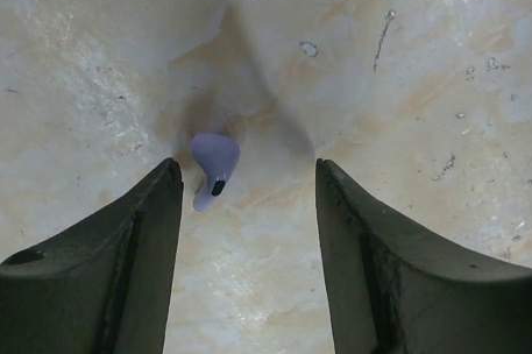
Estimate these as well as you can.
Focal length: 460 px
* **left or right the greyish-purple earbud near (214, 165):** left
